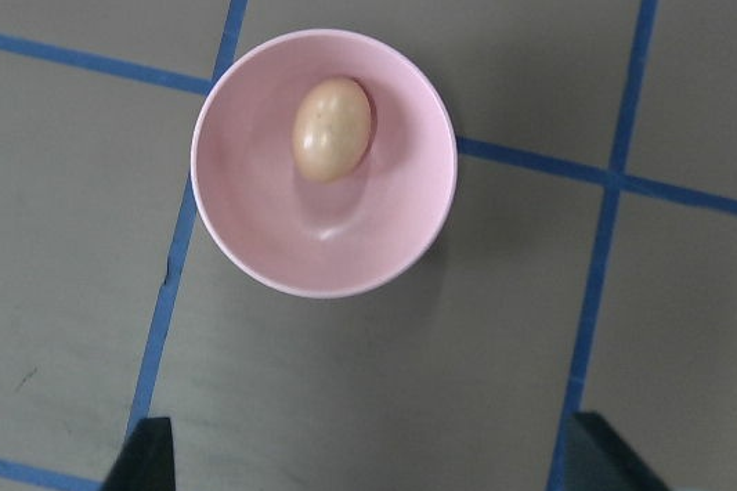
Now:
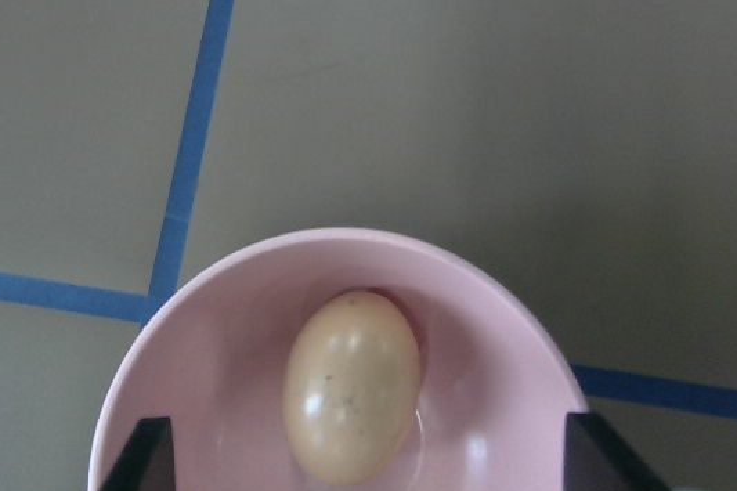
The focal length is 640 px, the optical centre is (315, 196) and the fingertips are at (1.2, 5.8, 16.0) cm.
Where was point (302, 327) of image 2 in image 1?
[304, 96]
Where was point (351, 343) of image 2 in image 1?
[332, 103]
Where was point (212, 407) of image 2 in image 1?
[250, 143]
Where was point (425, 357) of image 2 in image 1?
[375, 123]
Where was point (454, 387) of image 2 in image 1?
[390, 141]
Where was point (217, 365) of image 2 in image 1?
[255, 116]
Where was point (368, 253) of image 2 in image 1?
[346, 49]
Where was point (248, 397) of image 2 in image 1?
[270, 141]
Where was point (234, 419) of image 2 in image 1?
[261, 153]
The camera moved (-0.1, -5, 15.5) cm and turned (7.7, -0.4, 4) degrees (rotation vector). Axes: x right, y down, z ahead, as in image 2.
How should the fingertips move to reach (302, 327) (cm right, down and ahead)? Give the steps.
Same point in image 1: (304, 96)
Lens distortion: small
Without the rotation = (304, 96) rotated by (-7.7, 0.4, -4) degrees = (305, 184)
Shift in y = 184 − 327 = -143 px
Pixels from centre = 184 − 196 = -12 px
Depth = (focal length × move down − pixels from centre × move ahead) / shift = (640 × (-5) − (-12) × 15.5) / (-143) = (-3200 − (-186)) / (-143) = -3014 / (-143) = 21.1 cm
Right of the camera = (x − centre x) × depth / focal length = (302 − 315) × 21.1 / 640 = -0.4 cm
Down from the camera = (y − centre y) × depth / focal length = (327 − 196) × 21.1 / 640 = 4.3 cm
Offset = (right, down, depth) − fingertips = (-0.4, 4.3, 21.1) − (1.2, 5.8, 16.0) = (-1.6, -1.5, 5.1) cm
Would closing now pinch that exact spot? no
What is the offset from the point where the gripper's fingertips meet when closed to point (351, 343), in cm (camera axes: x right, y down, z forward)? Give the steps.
Same point in image 1: (332, 103)
Lens distortion: small
Without the rotation = (332, 103) rotated by (-7.7, 0.4, -4) degrees = (333, 188)
Shift in y = 188 − 343 = -155 px
Pixels from centre = 188 − 196 = -8 px
Depth = (focal length × move down − pixels from centre × move ahead) / shift = (640 × (-5) − (-8) × 15.5) / (-155) = (-3200 − (-124)) / (-155) = -3076 / (-155) = 19.8 cm
Right of the camera = (x − centre x) × depth / focal length = (351 − 315) × 19.8 / 640 = 1.1 cm
Down from the camera = (y − centre y) × depth / focal length = (343 − 196) × 19.8 / 640 = 4.5 cm
Offset = (right, down, depth) − fingertips = (1.1, 4.5, 19.8) − (1.2, 5.8, 16.0) = (-0.1, -1.3, 3.8) cm
Would closing now pinch that exact spot? no
